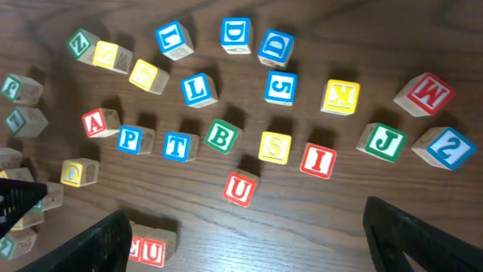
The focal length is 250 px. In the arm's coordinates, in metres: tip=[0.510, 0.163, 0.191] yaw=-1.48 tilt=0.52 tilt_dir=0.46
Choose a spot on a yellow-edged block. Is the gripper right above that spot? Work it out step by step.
Yellow-edged block: at (341, 97)
Going straight down, the gripper lands at: (274, 173)
Offset right in the image ≈ 0.068 m
Offset up in the image ≈ 0.080 m
Image right, in the arm's axes = (cos(yaw), sin(yaw)) = (cos(-1.48), sin(-1.48)) = (0.091, -0.996)
Image up, in the arm's axes = (-sin(yaw), cos(yaw)) = (0.996, 0.091)
Move = offset right × image right + offset up × image up = 0.068 × (0.091, -0.996) + 0.080 × (0.996, 0.091) = (0.086, -0.060) m
Target = tip + move = (0.510, 0.163) + (0.086, -0.060) = (0.596, 0.103) m
Length of the move = √(0.086² + (-0.060)²) = 0.105 m
Lined up (within 0.02 m)? 0.105 ≥ 0.02, so no
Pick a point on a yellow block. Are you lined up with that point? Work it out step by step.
Yellow block: at (275, 142)
Going straight down, the gripper lands at: (274, 173)
Offset right in the image ≈ 0.003 m
Offset up in the image ≈ 0.036 m
Image right, in the arm's axes = (cos(yaw), sin(yaw)) = (cos(-1.48), sin(-1.48)) = (0.091, -0.996)
Image up, in the arm's axes = (-sin(yaw), cos(yaw)) = (0.996, 0.091)
Move = offset right × image right + offset up × image up = 0.003 × (0.091, -0.996) + 0.036 × (0.996, 0.091) = (0.036, 0.000) m
Target = tip + move = (0.510, 0.163) + (0.036, 0.000) = (0.546, 0.163) m
Length of the move = √(0.036² + 0.000²) = 0.036 m
Lined up (within 0.02 m)? 0.036 ≥ 0.02, so no
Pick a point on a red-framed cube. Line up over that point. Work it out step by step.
Red-framed cube: at (319, 155)
Going straight down, the gripper lands at: (274, 173)
Offset right in the image ≈ 0.047 m
Offset up in the image ≈ 0.023 m
Image right, in the arm's axes = (cos(yaw), sin(yaw)) = (cos(-1.48), sin(-1.48)) = (0.091, -0.996)
Image up, in the arm's axes = (-sin(yaw), cos(yaw)) = (0.996, 0.091)
Move = offset right × image right + offset up × image up = 0.047 × (0.091, -0.996) + 0.023 × (0.996, 0.091) = (0.027, -0.045) m
Target = tip + move = (0.510, 0.163) + (0.027, -0.045) = (0.537, 0.118) m
Length of the move = √(0.027² + (-0.045)²) = 0.052 m
Already lined up (within 0.02 m)? 0.052 ≥ 0.02, so no
